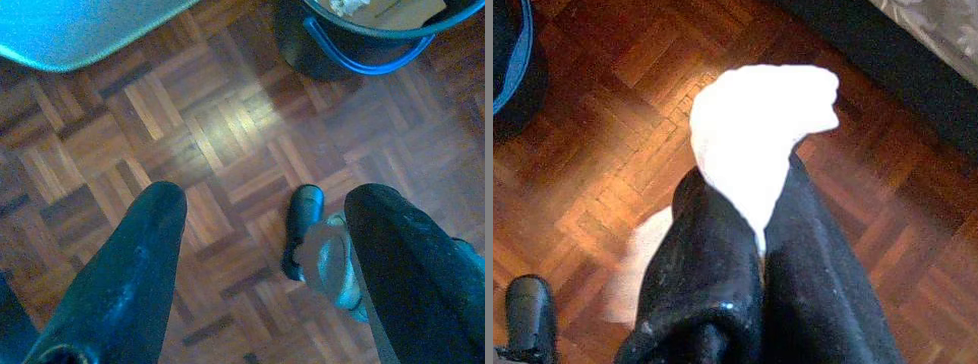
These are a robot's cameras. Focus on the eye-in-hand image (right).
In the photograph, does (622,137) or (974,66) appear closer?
(974,66)

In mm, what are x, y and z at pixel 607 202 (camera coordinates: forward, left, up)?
(659, 210, -33)

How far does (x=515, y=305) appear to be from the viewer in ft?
2.022

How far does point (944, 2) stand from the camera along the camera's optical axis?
1.454 ft

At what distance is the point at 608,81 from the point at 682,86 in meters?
0.122

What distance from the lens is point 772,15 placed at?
69.8 cm

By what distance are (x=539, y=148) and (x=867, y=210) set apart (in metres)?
0.558

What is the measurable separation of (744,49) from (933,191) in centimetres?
40.8

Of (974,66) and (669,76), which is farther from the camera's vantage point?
(669,76)

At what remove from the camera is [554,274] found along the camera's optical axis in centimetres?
64.7

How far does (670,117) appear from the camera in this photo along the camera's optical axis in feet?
2.223

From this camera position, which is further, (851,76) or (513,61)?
(851,76)

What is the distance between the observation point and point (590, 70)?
67.1 cm

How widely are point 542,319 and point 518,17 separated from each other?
1.428 feet

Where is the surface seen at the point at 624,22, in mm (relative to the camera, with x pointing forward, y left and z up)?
(680, 185, 265)

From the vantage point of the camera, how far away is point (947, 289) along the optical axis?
27.70 inches

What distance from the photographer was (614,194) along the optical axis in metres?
0.661

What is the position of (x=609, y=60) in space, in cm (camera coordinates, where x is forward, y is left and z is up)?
(67.4, 20.9, 20.0)

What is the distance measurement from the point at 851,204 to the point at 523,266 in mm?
553

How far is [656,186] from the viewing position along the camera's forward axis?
2.192 ft

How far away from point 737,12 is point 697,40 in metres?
0.083
